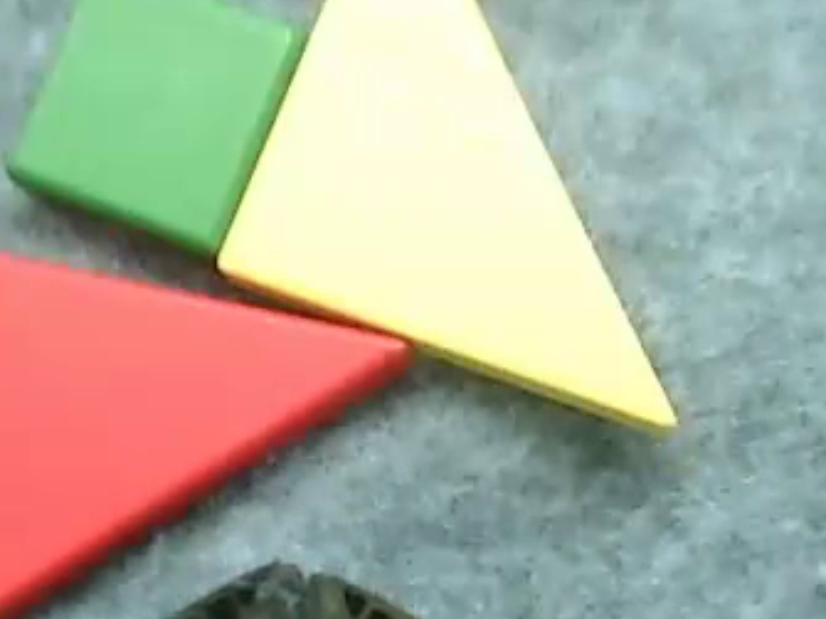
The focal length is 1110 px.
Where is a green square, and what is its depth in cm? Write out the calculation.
Pixel: (144, 129)
Edge pixels: (55, 65), (260, 150)
Apparent size = √((260 - 55)² + (150 - 65)²) = 222 px
True size ≈ 3.3 cm
Distance from the camera = focal length · true size / apparent size = 1110 · 3.3 / 222 = 16.5 cm
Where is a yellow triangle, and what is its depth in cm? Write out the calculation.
Pixel: (408, 213)
Edge pixels: (234, 278), (536, 134)
Apparent size = √((536 - 234)² + (278 - 134)²) = 335 px
True size ≈ 4.7 cm
Distance from the camera = focal length · true size / apparent size = 1110 · 4.7 / 335 = 15.6 cm
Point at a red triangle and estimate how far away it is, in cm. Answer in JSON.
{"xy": [89, 400], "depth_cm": 15.8}
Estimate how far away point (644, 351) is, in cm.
16.1
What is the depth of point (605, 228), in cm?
16.3
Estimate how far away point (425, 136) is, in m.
0.158
